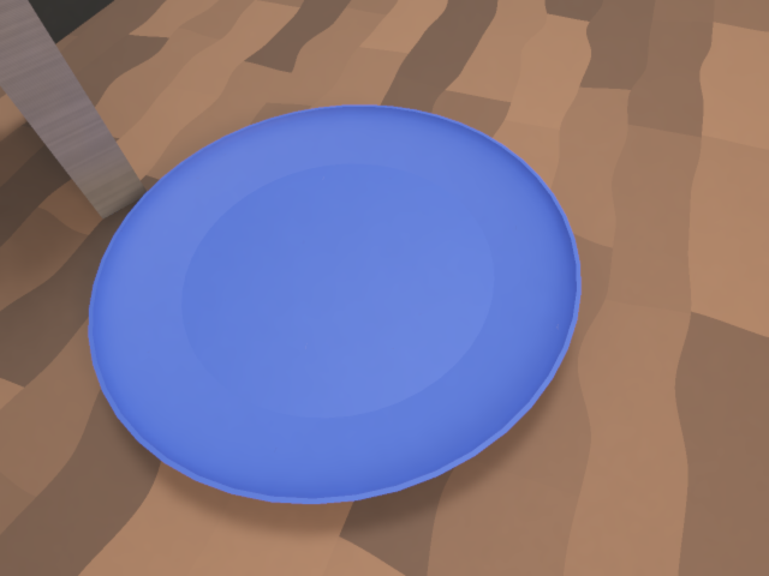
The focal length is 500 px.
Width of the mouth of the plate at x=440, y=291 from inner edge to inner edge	23.3cm
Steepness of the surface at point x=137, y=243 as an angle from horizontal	26 degrees
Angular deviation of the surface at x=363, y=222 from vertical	90 degrees
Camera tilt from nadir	35 degrees
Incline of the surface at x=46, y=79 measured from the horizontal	90 degrees
